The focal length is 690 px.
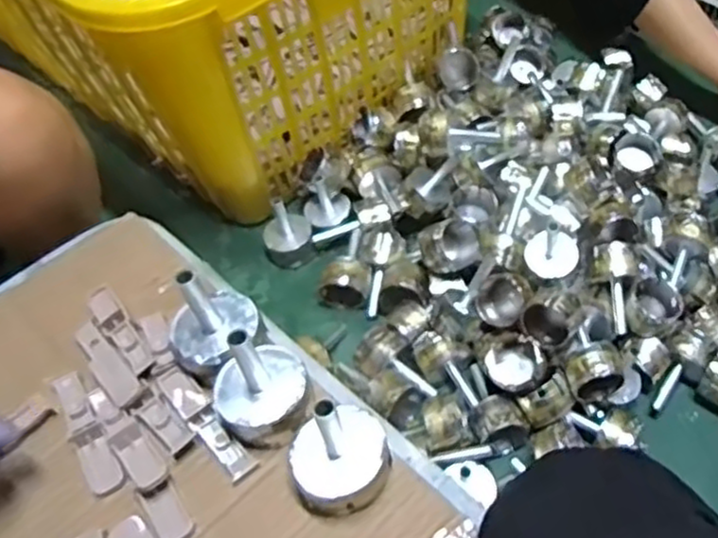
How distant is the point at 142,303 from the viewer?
62.4 cm

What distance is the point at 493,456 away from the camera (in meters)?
0.789

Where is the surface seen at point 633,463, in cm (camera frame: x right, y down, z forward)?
(17.3, 12.4, 41.9)

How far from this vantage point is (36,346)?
0.636 meters

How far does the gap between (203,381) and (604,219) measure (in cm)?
52.1

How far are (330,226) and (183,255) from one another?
35.9 cm

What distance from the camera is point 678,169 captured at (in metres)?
0.872

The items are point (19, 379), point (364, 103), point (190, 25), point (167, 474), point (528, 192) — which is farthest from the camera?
point (364, 103)

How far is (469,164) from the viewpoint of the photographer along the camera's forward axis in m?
0.911

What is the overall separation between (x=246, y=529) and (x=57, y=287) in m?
0.277

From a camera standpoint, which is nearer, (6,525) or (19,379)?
(6,525)

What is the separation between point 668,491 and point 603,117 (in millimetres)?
657

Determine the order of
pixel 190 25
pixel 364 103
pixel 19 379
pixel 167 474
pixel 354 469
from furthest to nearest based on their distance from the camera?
pixel 364 103 > pixel 190 25 > pixel 19 379 > pixel 167 474 > pixel 354 469

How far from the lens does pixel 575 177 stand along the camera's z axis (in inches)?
32.71

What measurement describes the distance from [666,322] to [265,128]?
587 mm

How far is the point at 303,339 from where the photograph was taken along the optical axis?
0.843 metres

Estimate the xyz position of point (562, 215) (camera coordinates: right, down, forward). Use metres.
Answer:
(0.254, -0.067, 0.832)

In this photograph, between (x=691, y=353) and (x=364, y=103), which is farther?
(x=364, y=103)

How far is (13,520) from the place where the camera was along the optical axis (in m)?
0.548

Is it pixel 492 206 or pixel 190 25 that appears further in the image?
pixel 492 206

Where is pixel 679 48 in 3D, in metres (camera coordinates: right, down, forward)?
(0.494, -0.343, 0.981)

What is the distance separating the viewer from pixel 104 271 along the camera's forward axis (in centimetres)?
65.9

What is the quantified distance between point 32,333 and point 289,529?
0.279m
